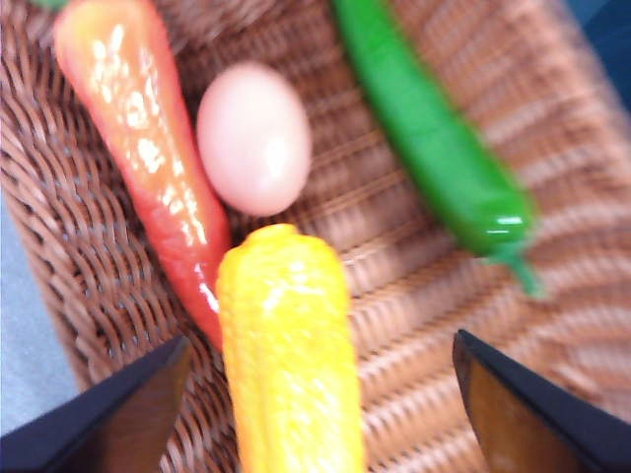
The estimated distance from the ridged orange-yellow corn located at [287, 355] to the green pepper located at [433, 149] is 9.6 centimeters.
The estimated distance from the basket located at [415, 295] to the pale egg located at [254, 138] is 9.5 centimeters.
Along the camera's viewing axis, the red-orange carrot is 16.4 centimeters out.
The breadth of the pale egg is about 4.3 centimeters.
The depth of the green pepper is 17.6 centimeters.
